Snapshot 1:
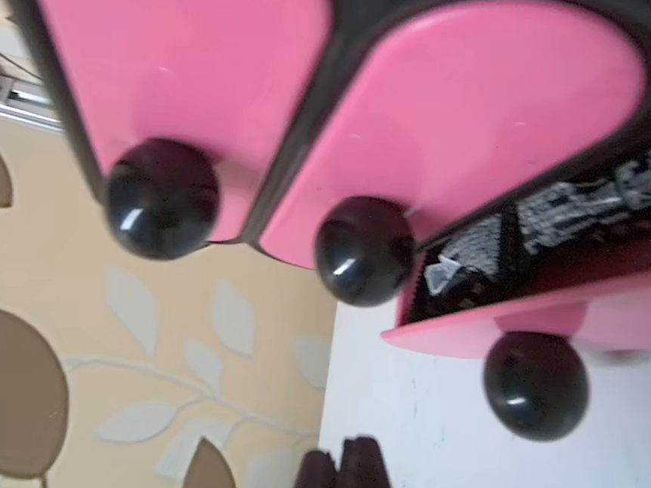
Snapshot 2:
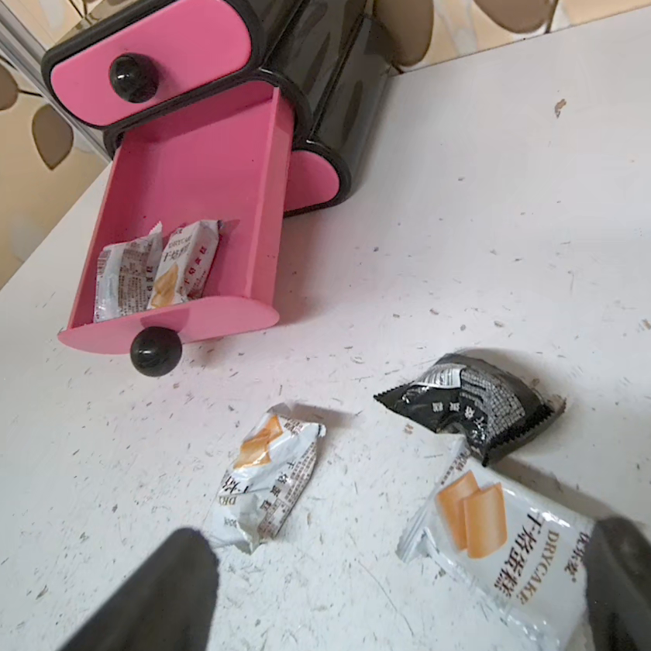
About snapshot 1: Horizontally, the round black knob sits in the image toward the left.
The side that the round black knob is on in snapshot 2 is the left.
